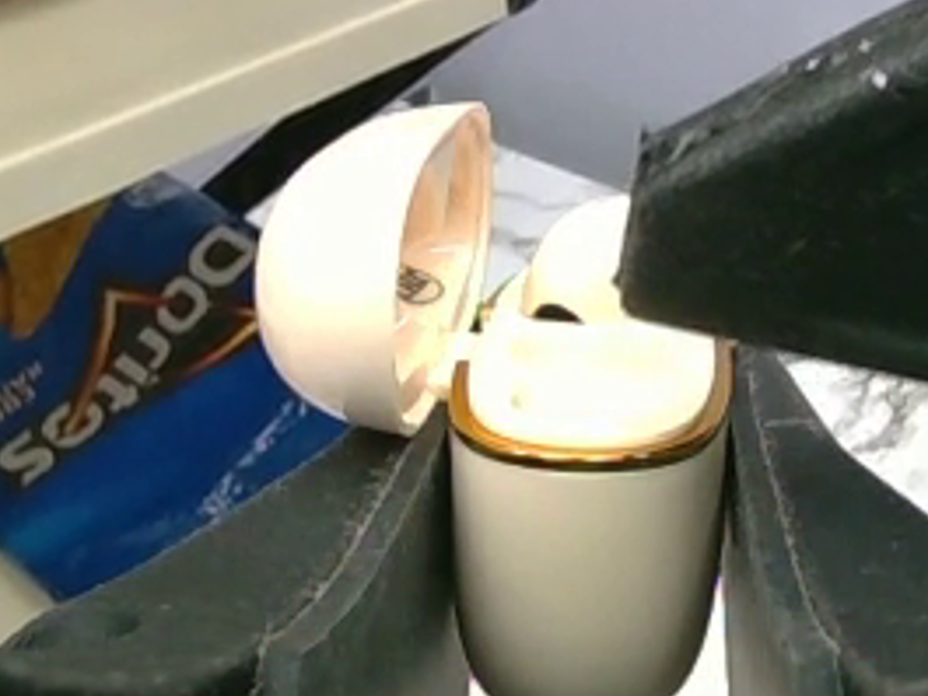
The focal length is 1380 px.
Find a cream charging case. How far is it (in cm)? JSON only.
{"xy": [586, 410], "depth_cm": 10.6}
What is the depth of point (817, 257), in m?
0.10
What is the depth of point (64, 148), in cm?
38.4
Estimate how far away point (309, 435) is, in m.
0.53
